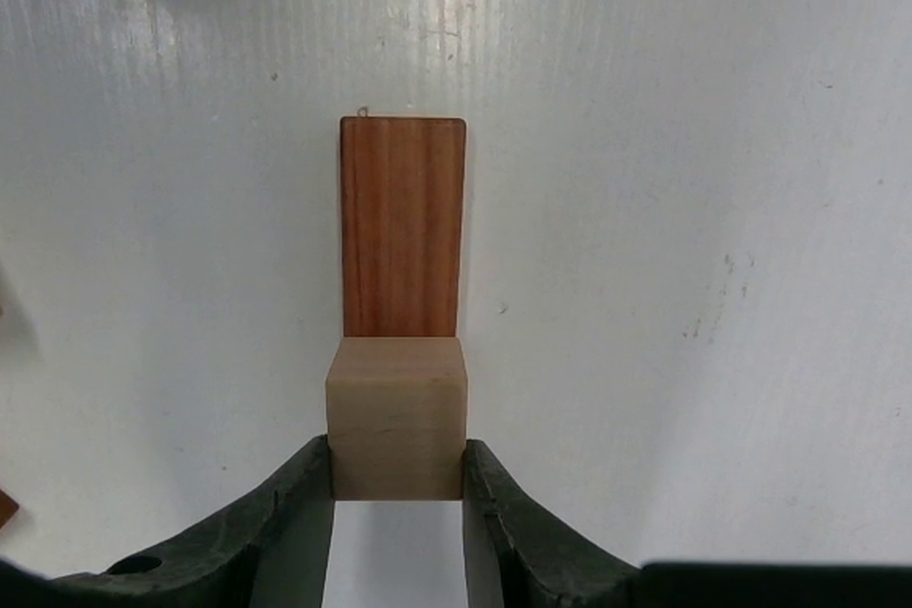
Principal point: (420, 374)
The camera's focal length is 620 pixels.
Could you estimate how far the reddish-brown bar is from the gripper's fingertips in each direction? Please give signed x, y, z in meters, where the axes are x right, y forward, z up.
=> (0.001, 0.003, 0.054)
